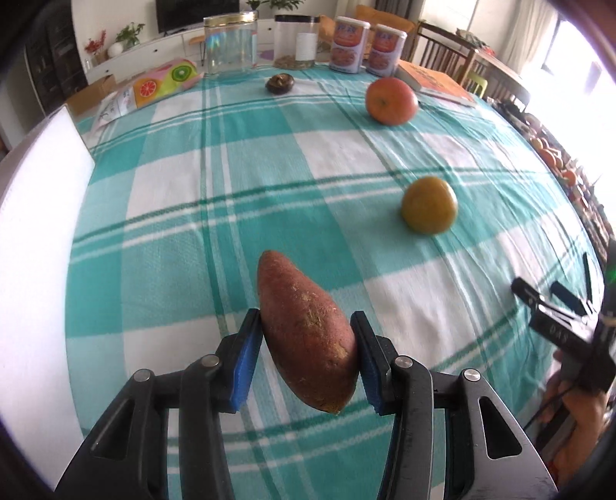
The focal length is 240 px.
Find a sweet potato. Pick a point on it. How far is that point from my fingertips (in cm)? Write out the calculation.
Where the fingertips would meet: at (304, 316), depth ≈ 13.1 cm
Sweet potato: at (307, 330), depth ≈ 8.9 cm
Forward = object depth − fingertip depth = 8.9 − 13.1 = -4.2 cm
Right of the fingertips ≈ 0.1 cm
Down from the fingertips ≈ -0.5 cm
Straight-line distance = √(forward² + right² + down²) = √((-4.2)² + 0.1² + (-0.5)²) = 4.2 cm
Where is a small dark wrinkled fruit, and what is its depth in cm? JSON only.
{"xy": [281, 82], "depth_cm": 26.6}
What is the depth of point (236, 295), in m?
0.149
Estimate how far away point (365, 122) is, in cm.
26.4
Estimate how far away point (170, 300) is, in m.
0.142
